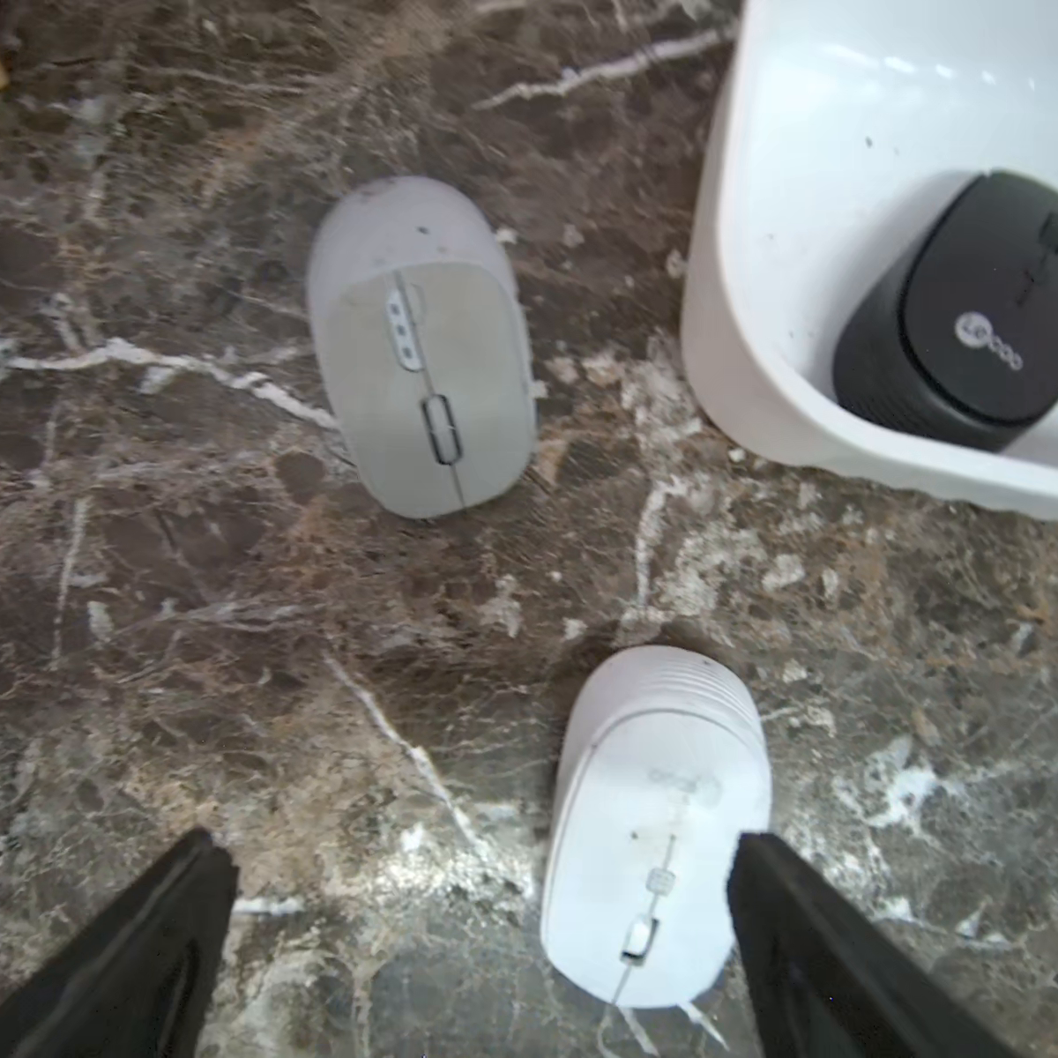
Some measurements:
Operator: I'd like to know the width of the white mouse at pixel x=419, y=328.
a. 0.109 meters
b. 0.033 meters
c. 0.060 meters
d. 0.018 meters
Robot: c.
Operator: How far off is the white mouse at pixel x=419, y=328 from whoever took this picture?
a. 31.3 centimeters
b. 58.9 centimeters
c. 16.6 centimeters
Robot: c.
